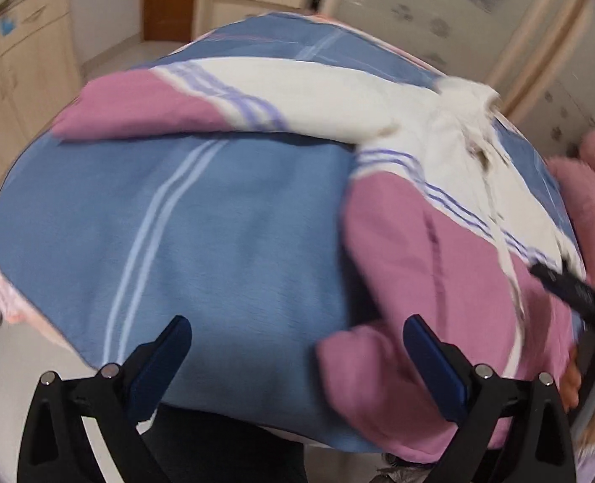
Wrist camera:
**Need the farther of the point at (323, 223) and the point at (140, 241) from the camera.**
The point at (323, 223).

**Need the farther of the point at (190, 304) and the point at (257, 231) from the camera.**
The point at (257, 231).

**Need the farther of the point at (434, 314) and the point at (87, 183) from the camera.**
The point at (87, 183).

